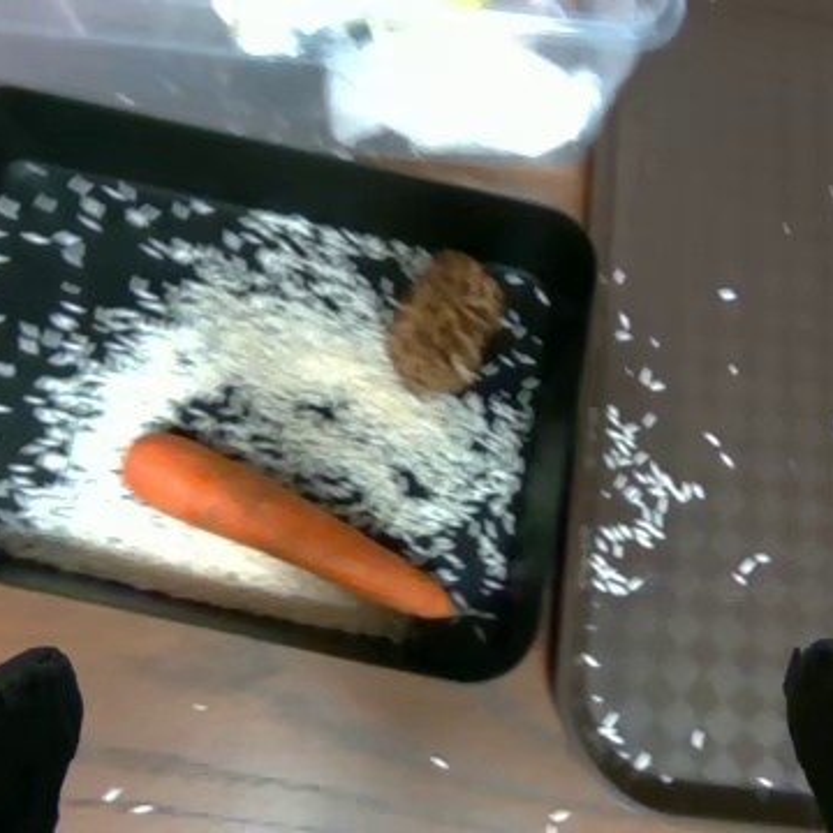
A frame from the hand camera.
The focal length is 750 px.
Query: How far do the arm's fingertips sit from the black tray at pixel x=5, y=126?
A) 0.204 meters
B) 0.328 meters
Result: B
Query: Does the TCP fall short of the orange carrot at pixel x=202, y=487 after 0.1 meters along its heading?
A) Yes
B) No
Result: A
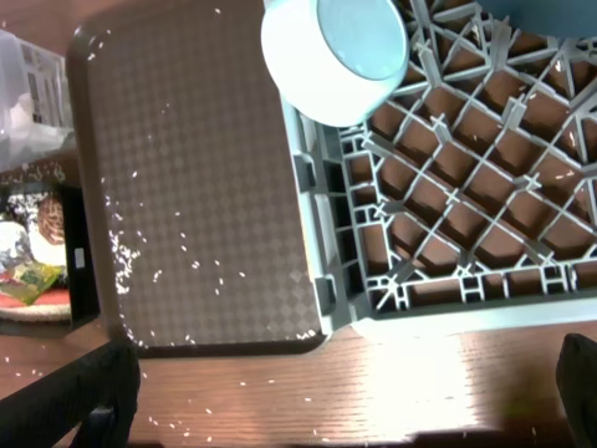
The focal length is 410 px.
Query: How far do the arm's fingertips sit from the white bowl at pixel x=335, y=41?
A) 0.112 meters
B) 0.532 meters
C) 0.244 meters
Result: C
